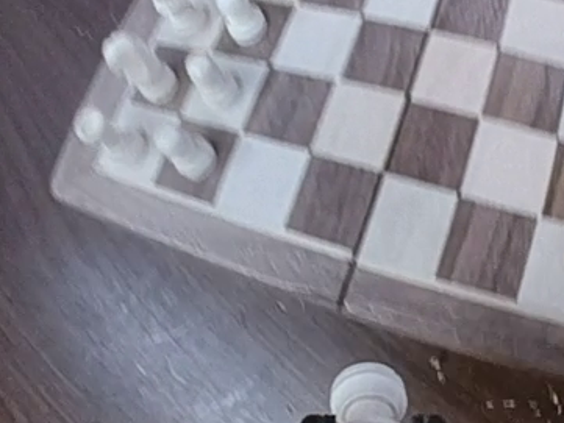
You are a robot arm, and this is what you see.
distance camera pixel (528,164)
About 17.3cm from the camera.
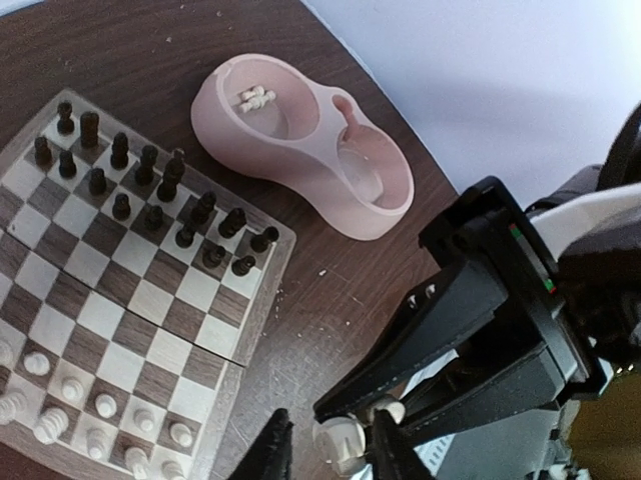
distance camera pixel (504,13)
About 42.2cm from the camera.
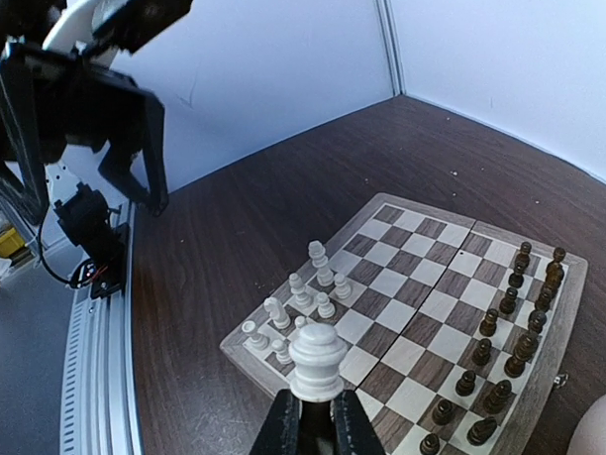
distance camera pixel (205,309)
About 40.3cm from the camera.
